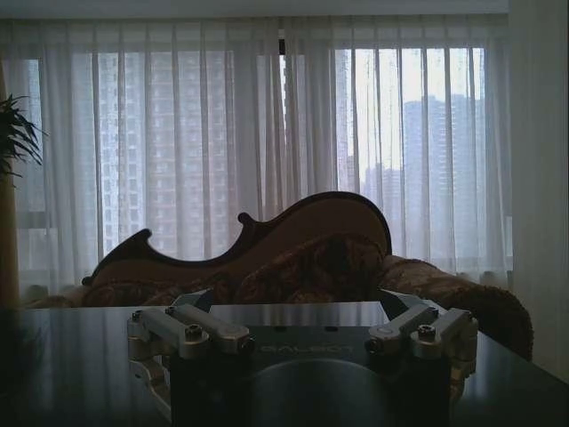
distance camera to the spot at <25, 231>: 246 cm
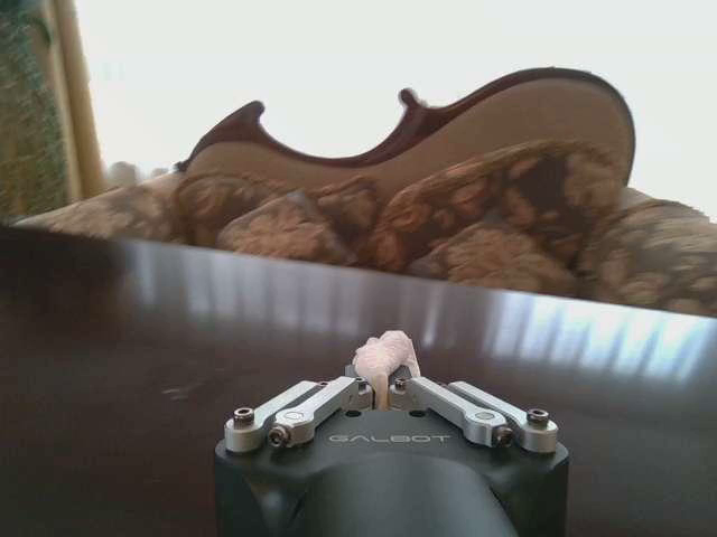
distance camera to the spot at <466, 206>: 134 cm
